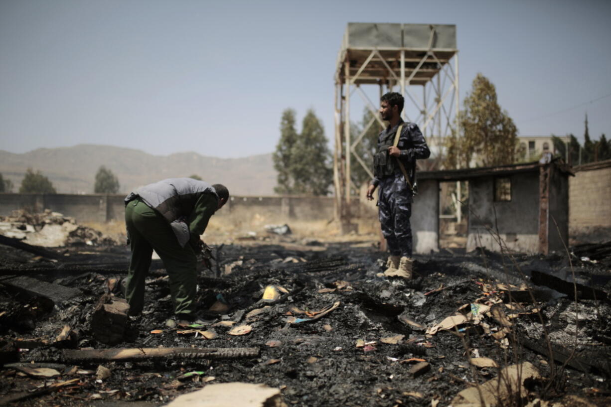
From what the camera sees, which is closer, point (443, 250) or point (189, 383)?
point (189, 383)

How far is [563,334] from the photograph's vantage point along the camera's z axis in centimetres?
280

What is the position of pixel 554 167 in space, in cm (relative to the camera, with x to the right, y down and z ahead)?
(553, -81, 817)

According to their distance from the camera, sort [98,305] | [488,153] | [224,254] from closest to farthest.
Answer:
[98,305]
[224,254]
[488,153]

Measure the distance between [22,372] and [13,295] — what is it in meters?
1.60

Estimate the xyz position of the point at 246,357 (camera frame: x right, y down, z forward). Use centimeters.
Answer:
(-42, 110, 262)

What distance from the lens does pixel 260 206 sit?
834 inches

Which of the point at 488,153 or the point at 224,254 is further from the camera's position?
the point at 488,153

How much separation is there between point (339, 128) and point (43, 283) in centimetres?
1396

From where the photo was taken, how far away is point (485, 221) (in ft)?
32.2

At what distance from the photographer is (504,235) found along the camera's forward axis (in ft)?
30.8

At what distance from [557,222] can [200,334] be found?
27.6 ft

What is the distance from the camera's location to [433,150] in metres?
30.2

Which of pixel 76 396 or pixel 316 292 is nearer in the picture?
pixel 76 396

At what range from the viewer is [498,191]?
395 inches

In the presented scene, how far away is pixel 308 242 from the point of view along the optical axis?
14367mm

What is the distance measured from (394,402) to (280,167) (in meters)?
31.6

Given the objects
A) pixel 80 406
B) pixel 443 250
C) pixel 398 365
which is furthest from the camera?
pixel 443 250

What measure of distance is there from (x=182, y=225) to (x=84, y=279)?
2162mm

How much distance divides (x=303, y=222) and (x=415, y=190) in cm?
1689

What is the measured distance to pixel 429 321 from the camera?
10.8ft

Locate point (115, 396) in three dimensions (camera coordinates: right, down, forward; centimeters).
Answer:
(-115, 117, 222)

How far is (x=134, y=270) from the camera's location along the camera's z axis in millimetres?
3656
